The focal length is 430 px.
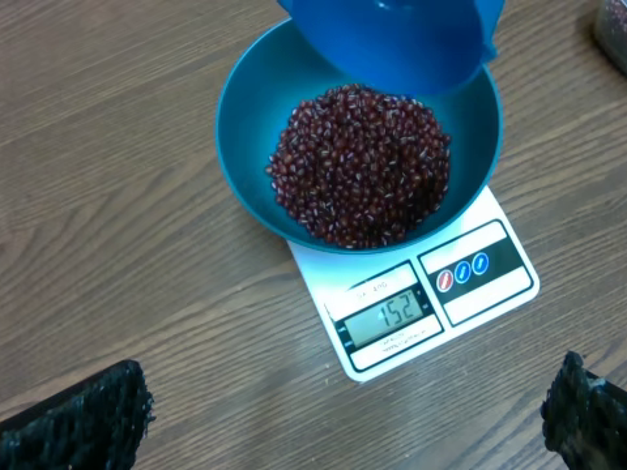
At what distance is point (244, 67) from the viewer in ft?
0.879

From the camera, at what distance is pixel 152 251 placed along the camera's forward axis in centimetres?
34.8

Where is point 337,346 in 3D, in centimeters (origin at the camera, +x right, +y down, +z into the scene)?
(1.7, 7.7, 29.2)

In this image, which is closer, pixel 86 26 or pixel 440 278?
pixel 440 278

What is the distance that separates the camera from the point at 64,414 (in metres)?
0.075

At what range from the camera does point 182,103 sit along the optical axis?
1.270 feet

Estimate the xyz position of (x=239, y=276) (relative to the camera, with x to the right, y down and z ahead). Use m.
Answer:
(-0.055, 0.032, 0.333)

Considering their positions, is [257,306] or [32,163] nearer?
[257,306]

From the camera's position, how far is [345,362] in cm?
28.9

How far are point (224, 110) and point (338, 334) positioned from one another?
16.3 cm

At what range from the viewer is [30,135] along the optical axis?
1.300 feet

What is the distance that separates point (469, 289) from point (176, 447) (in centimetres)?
23.1

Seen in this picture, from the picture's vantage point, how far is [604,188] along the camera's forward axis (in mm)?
316

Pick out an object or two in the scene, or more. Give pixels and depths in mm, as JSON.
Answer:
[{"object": "blue scoop", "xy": [387, 41], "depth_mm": 203}, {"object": "blue bowl", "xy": [246, 125], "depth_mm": 283}, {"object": "white scale", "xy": [498, 277], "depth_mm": 291}, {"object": "display", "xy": [387, 313], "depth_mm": 293}]

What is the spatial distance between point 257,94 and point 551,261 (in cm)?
24.6

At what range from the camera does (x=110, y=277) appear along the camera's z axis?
34.6 centimetres

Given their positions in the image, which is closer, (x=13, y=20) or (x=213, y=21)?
(x=213, y=21)

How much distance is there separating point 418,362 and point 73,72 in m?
0.398
